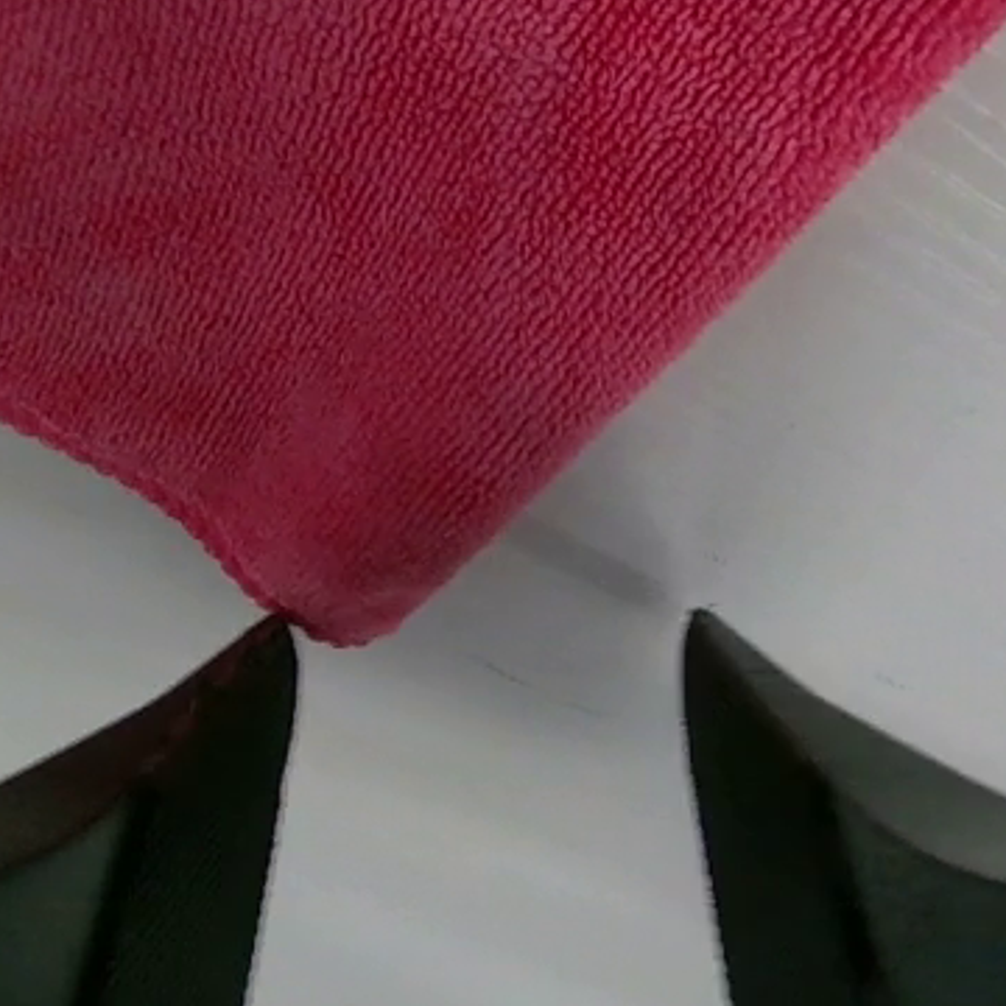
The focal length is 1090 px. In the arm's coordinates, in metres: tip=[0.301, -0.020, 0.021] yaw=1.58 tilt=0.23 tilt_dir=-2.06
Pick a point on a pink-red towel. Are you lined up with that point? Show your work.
Pink-red towel: pixel (300, 166)
Spot straight below the gripper: (499, 561)
Error right in the image ≈ -0.018 m
Error up in the image ≈ 0.063 m
Image right, in the arm's axes = (cos(yaw), sin(yaw)) = (cos(1.58), sin(1.58)) = (-0.009, 1.000)
Image up, in the arm's axes = (-sin(yaw), cos(yaw)) = (-1.000, -0.009)
Move = error right × image right + error up × image up = -0.018 × (-0.009, 1.000) + 0.063 × (-1.000, -0.009) = (-0.063, -0.019) m
New position = tip + move = (0.301, -0.020) + (-0.063, -0.019) = (0.238, -0.039) m
Distance to move = √((-0.063)² + (-0.019)²) = 0.066 m
Lined up (within 0.02 m)? 0.066 ≥ 0.02, so no
